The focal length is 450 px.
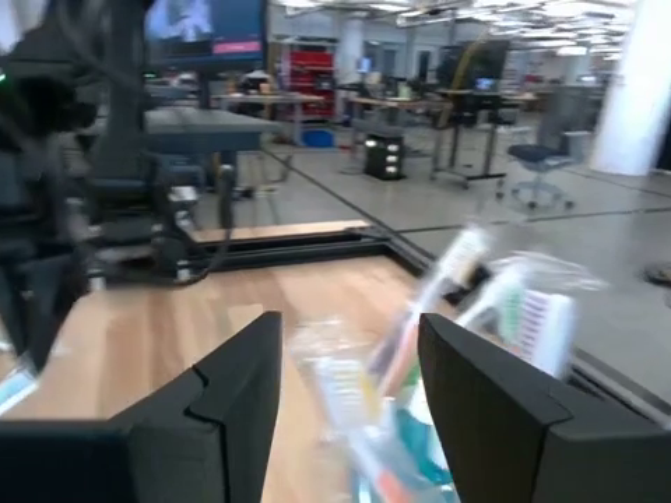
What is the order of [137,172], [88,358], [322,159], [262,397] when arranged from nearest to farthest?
[262,397]
[88,358]
[137,172]
[322,159]

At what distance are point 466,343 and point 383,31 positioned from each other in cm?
590.0

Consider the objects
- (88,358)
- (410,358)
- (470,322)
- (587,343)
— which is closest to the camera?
(470,322)

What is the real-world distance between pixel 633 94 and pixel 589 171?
3.192 ft

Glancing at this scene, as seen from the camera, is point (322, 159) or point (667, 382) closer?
point (667, 382)

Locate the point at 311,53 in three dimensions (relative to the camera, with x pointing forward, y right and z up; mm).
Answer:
(5482, -306, 2401)

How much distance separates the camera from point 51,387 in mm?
378

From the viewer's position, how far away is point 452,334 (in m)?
0.09

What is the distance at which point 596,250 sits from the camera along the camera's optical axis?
3472 mm

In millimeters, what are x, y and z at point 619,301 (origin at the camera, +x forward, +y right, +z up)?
(2726, 1651, -290)

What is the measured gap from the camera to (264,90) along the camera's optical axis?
5.45 metres

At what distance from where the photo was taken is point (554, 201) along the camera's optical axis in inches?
182.23

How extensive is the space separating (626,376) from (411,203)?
2.57 meters

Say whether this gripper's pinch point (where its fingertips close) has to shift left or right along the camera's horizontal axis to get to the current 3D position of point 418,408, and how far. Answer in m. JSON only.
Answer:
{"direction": "right", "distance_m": 0.044}

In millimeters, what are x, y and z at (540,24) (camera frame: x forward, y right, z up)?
(5299, 2329, 2596)

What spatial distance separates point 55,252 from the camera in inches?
12.29

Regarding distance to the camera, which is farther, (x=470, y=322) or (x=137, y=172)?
(x=137, y=172)

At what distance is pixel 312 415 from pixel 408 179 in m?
4.99

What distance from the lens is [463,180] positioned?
524.8 centimetres

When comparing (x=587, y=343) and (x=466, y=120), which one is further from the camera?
(x=466, y=120)

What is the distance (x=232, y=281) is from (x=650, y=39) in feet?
20.68

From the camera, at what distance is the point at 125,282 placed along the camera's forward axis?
1.874 ft

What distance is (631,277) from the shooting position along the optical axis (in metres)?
3.04

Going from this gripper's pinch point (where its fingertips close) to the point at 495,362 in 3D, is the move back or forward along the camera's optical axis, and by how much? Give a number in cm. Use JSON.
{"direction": "back", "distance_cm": 3.1}

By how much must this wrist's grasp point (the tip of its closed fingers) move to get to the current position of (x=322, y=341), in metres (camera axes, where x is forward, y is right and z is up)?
(0.373, -0.019, -0.077)

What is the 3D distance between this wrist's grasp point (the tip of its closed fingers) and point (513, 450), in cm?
4.9

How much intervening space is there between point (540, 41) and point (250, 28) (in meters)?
5.53
